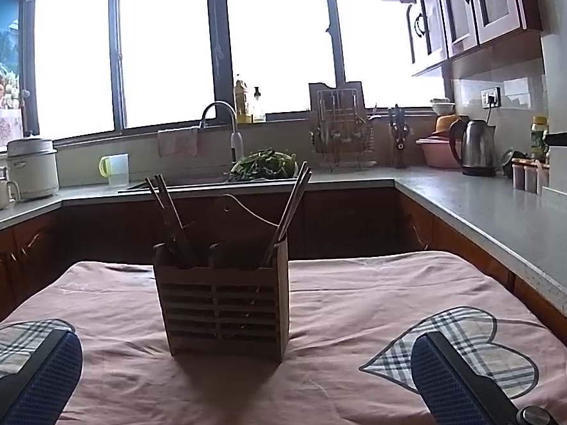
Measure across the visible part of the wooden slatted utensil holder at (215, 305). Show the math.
Physical size ≈ 18.8 cm
Edge pixels: (221, 197), (221, 353)
Size in pixels = 353 − 197 = 156 px
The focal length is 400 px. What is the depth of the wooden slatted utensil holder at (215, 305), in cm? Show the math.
Distance from the camera = focal length × physical size ÷ size in pixels = 400 × 18.8 ÷ 156 = 48.2 cm
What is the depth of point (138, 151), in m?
2.12
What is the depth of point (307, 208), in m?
1.50
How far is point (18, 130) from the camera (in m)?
2.27
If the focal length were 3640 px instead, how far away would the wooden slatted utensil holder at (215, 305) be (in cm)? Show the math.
Distance from the camera = focal length × physical size ÷ size in pixels = 3640 × 18.8 ÷ 156 = 438.7 cm
